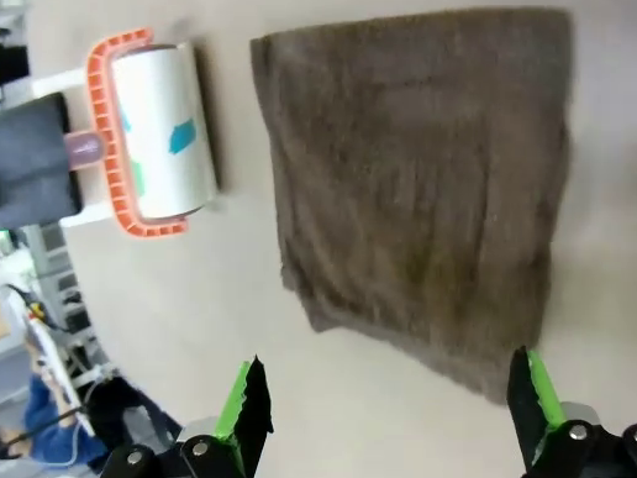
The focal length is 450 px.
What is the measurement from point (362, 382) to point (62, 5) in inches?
19.51

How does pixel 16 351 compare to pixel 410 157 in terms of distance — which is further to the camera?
pixel 16 351

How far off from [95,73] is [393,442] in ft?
0.981

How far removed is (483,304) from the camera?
181 mm

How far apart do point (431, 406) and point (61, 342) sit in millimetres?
2084

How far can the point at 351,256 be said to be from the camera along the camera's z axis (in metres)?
0.225

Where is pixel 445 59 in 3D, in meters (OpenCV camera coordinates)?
(0.049, -0.069, 0.160)

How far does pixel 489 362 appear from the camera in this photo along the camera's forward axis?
186 mm

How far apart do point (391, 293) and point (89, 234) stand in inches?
18.55

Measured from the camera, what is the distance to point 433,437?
0.796 ft

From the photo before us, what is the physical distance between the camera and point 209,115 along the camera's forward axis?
0.285 metres

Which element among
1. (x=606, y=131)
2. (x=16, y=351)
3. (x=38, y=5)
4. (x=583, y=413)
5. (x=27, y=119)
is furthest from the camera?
(x=16, y=351)

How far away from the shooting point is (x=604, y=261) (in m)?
0.151

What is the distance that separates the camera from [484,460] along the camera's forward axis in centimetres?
22.2

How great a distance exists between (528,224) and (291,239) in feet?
0.437

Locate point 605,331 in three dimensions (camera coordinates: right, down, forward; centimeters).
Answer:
(11.9, 3.8, 15.7)

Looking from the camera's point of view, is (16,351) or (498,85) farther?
(16,351)

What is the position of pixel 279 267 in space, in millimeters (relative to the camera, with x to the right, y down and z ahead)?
(-25, 18, 285)

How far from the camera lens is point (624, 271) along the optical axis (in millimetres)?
146

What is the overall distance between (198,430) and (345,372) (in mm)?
183

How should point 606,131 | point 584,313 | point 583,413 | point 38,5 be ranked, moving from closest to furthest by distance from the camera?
point 583,413, point 606,131, point 584,313, point 38,5

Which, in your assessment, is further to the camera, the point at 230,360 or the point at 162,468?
the point at 230,360

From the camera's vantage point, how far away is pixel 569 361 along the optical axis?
0.172m
